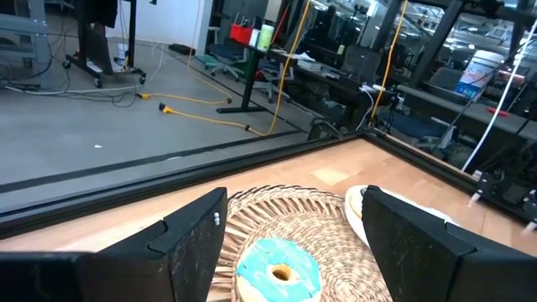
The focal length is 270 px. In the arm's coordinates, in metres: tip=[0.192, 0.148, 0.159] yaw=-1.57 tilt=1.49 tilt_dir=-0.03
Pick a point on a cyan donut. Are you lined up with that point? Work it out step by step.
Cyan donut: pixel (278, 270)
Spot straight below the gripper: below the image
Error right in the image: about 0.038 m
Error up in the image: about 0.092 m
Image right, in the arm's axes = (cos(yaw), sin(yaw)) = (cos(-1.57), sin(-1.57)) = (0.001, -1.000)
Image up, in the arm's axes = (-sin(yaw), cos(yaw)) = (1.000, 0.001)
Move = error right * image right + error up * image up = 0.038 * (0.001, -1.000) + 0.092 * (1.000, 0.001) = (0.092, -0.038) m
New position = tip + move = (0.192, 0.148) + (0.092, -0.038) = (0.284, 0.110) m
Length of the move = sqrt(0.092^2 + (-0.038)^2) = 0.100 m
Lined up (within 0.02 m)? 0.100 >= 0.02, so no
